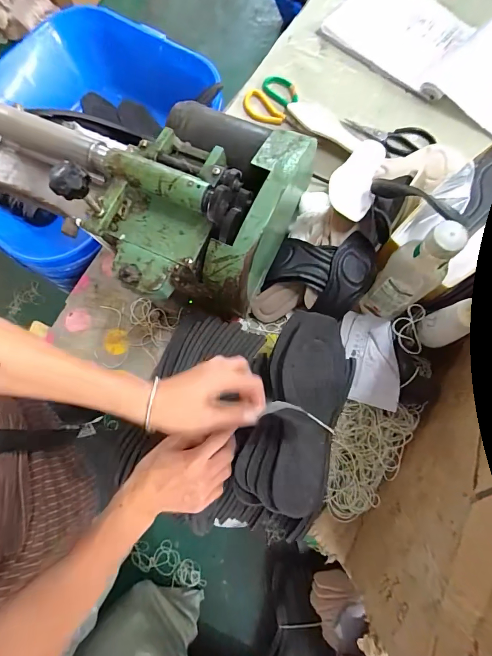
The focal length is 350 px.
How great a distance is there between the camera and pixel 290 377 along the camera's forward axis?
18.57 inches

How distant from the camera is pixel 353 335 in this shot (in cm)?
56.9

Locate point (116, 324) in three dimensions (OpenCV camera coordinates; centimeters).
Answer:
(-23.1, -0.6, 62.3)

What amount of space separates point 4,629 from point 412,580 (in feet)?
1.239

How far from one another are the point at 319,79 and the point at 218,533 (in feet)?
4.299

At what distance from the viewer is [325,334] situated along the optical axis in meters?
0.476

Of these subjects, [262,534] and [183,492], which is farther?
[262,534]

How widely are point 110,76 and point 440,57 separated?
79.2 centimetres

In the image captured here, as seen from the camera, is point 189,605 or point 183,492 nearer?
point 183,492

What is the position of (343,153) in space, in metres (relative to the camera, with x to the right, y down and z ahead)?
(0.187, -0.335, 0.671)

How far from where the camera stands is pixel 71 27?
33.55 inches

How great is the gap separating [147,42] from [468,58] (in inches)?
27.73

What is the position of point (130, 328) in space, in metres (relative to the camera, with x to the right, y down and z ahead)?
(-0.205, 0.000, 0.620)

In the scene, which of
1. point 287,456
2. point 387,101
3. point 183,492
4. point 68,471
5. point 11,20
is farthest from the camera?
point 11,20

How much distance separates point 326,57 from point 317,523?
92.7 centimetres

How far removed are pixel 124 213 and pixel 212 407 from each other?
10.29 inches

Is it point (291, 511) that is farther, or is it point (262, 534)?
point (262, 534)

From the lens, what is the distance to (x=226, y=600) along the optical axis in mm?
1121

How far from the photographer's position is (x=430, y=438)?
48.6cm

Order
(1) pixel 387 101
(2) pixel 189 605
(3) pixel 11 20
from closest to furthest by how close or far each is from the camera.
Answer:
(1) pixel 387 101 → (2) pixel 189 605 → (3) pixel 11 20

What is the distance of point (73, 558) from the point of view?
0.329 meters

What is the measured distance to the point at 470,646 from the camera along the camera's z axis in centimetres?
26.1

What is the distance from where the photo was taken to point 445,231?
0.388 m
